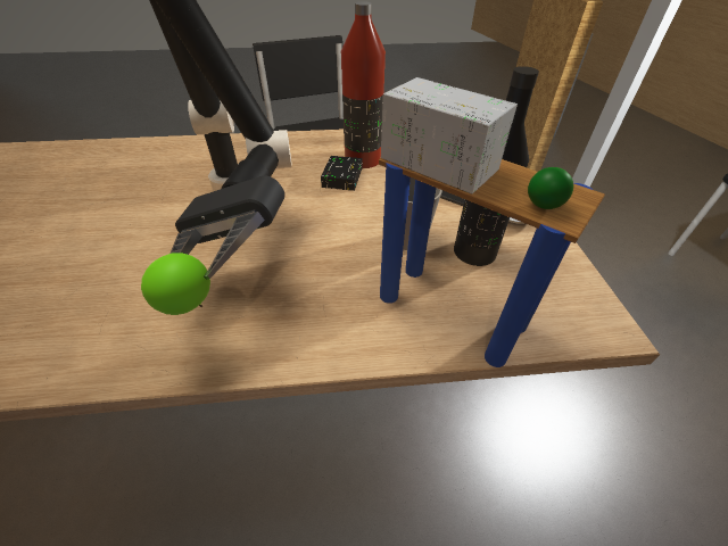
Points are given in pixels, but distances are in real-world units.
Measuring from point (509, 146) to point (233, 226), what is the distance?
0.38 metres

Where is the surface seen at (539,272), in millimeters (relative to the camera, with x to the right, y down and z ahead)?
(179, -1, 388)

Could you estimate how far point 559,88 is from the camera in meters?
2.00

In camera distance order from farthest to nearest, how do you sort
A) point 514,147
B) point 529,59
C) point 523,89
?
point 529,59 > point 514,147 > point 523,89

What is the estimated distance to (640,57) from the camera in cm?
154.5

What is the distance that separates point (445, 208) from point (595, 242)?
5.501 ft

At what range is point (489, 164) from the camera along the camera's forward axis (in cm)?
39.4

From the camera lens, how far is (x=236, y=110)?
585mm

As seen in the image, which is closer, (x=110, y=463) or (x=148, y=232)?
(x=148, y=232)

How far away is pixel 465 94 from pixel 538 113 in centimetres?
214.6

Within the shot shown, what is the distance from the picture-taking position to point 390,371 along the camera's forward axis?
1.685ft

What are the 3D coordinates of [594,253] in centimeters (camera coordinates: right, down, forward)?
(120.9, -10.5, 199.5)

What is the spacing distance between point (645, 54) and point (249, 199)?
1823 millimetres

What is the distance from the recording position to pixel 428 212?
0.54 metres

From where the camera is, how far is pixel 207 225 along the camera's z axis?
51.5 centimetres

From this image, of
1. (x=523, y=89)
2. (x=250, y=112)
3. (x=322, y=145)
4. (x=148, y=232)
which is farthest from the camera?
(x=322, y=145)

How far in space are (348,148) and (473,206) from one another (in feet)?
1.28

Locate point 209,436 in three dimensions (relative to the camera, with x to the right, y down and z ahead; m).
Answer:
(-0.537, 0.568, 1.323)

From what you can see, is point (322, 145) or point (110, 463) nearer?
point (322, 145)

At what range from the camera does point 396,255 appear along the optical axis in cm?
52.6

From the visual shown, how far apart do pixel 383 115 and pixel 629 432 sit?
1.49m

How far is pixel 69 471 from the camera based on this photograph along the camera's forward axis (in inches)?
48.89
